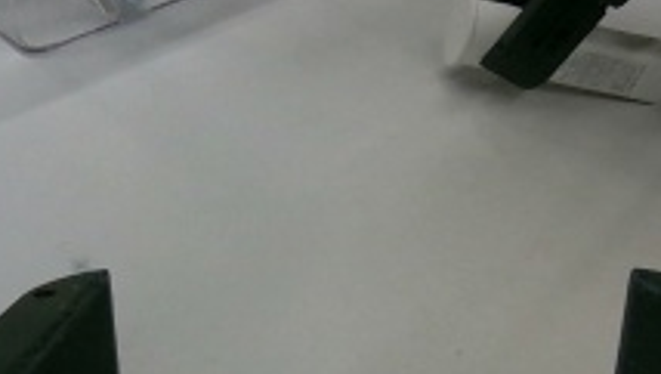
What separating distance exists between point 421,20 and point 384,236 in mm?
140

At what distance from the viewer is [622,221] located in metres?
0.224

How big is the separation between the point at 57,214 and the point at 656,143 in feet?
0.707

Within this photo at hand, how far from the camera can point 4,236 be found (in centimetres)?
18.7

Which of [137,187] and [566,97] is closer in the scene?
[137,187]

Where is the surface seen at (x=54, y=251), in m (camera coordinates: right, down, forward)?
(-0.077, 0.018, 0.185)

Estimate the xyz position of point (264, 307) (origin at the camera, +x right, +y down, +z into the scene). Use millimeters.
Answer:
(-18, 33, 179)

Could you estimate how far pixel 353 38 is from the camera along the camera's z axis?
292 millimetres

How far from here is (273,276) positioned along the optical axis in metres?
0.188

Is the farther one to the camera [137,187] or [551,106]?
[551,106]

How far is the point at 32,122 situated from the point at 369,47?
136 mm

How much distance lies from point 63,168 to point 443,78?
0.491ft

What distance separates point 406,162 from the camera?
233 mm

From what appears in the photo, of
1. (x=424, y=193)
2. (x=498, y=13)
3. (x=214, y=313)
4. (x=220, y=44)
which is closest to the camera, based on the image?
(x=214, y=313)

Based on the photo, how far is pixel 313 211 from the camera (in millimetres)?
210

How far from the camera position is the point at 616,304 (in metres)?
0.196

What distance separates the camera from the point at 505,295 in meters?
0.194

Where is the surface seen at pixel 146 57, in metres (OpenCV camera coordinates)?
(-0.071, -0.049, 0.262)

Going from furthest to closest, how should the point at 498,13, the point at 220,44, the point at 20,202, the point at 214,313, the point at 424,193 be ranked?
the point at 220,44, the point at 498,13, the point at 424,193, the point at 20,202, the point at 214,313

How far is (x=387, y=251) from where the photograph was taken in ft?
0.658

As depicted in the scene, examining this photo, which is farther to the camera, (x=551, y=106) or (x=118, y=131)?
(x=551, y=106)

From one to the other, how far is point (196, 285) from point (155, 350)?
0.023 metres

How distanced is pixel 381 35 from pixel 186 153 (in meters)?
0.113
